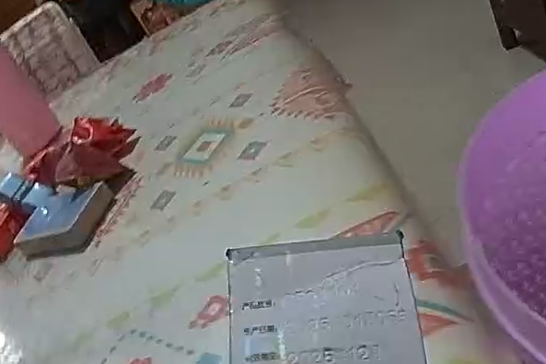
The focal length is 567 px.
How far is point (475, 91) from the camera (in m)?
1.681
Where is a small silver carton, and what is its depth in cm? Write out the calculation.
Pixel: (325, 345)
Edge pixels: (229, 354), (421, 333)
Size in the image = √((421 - 229)² + (354 - 333)²) = 193 px
Real size ≈ 3.3 cm
Distance = focal length × real size / size in the image = 567 × 3.3 / 193 = 9.7 cm
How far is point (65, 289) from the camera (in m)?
0.363
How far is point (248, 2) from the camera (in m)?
0.662
